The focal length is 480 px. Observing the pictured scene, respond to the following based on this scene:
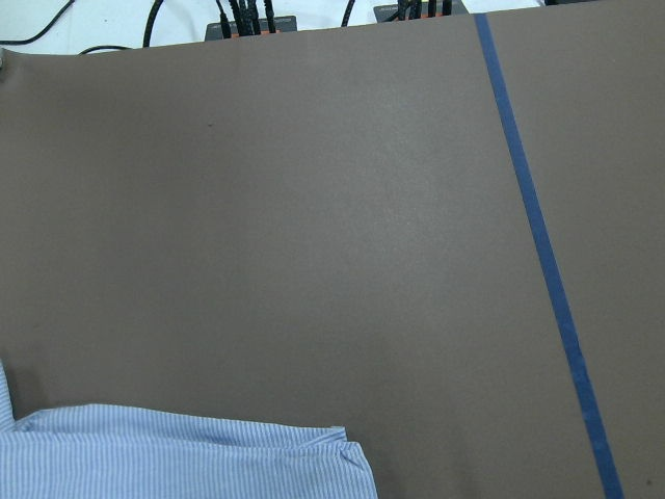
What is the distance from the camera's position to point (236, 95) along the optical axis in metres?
0.36

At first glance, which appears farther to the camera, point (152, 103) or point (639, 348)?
point (152, 103)

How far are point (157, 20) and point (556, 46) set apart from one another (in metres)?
0.41

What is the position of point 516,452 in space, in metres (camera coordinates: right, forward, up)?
(0.102, 0.268, -0.114)

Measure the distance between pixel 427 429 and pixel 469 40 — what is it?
0.29m

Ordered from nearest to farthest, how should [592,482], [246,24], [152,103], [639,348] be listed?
[592,482] < [639,348] < [152,103] < [246,24]

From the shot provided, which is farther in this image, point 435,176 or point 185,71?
point 185,71

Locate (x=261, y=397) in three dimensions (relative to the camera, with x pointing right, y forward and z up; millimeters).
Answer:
(-42, 281, -88)

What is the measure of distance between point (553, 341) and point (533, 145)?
0.456ft

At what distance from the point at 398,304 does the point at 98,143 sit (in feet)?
0.79

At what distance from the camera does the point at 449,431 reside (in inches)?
10.72

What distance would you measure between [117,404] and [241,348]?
7.8 centimetres

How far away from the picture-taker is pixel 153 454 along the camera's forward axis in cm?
27.0

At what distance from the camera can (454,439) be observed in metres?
0.27

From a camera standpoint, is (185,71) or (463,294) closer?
(463,294)

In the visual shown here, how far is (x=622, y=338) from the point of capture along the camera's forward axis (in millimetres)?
290

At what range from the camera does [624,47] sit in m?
0.37

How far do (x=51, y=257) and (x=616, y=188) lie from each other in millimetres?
381

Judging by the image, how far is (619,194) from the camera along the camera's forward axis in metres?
0.32

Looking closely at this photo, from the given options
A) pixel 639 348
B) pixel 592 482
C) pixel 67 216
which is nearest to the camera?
pixel 592 482

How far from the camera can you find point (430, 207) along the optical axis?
32.4 centimetres

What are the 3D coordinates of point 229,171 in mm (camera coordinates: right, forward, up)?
(-73, 337, 54)

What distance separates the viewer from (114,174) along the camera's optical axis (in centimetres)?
33.7
